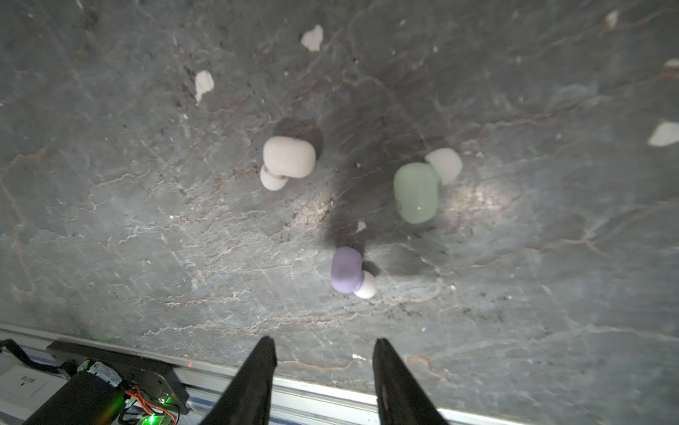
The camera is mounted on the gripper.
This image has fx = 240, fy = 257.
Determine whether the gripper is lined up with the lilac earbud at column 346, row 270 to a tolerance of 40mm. Yes
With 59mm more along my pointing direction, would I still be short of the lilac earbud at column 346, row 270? No
